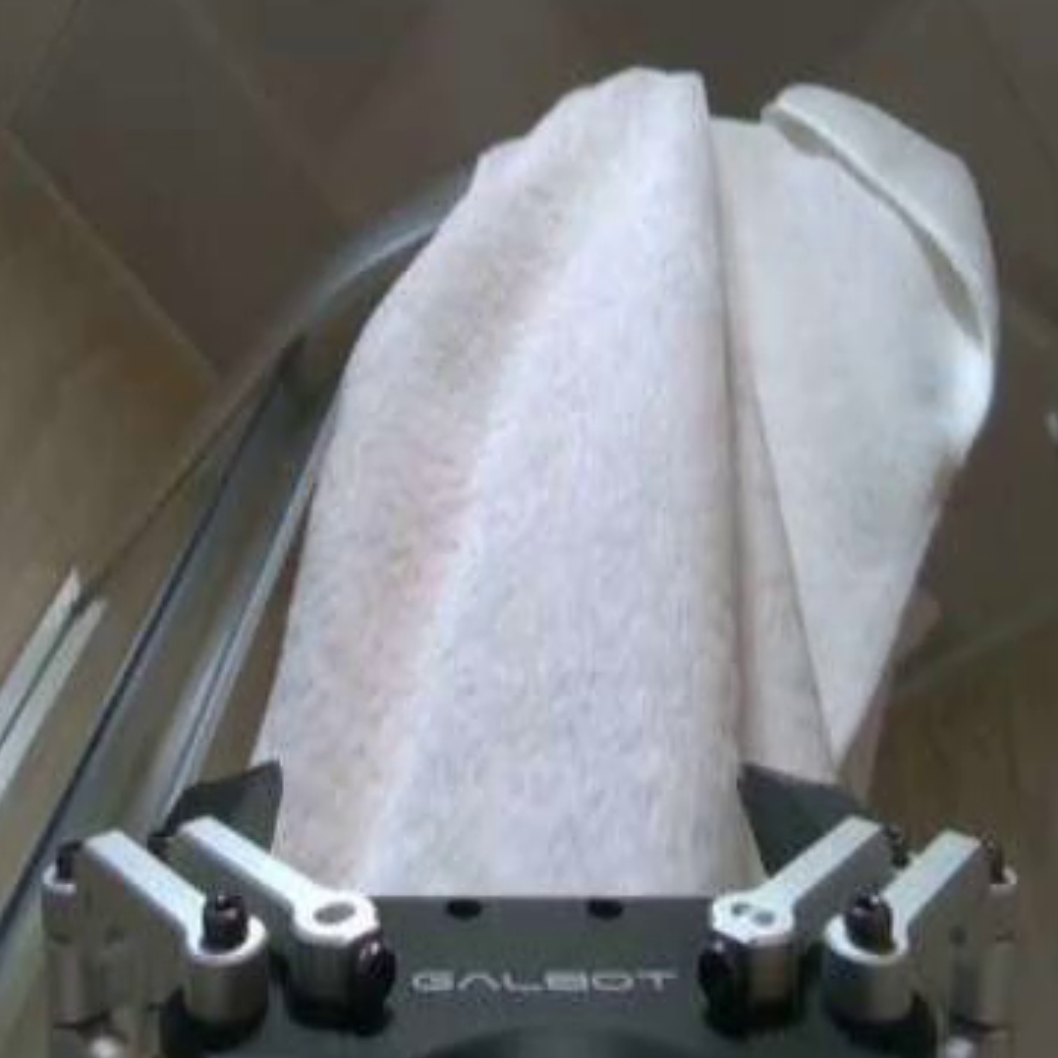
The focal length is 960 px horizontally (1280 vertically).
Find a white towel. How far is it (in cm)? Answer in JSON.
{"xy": [661, 414], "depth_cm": 32.9}
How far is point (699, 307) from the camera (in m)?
0.385
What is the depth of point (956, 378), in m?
0.455
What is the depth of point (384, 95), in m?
1.075
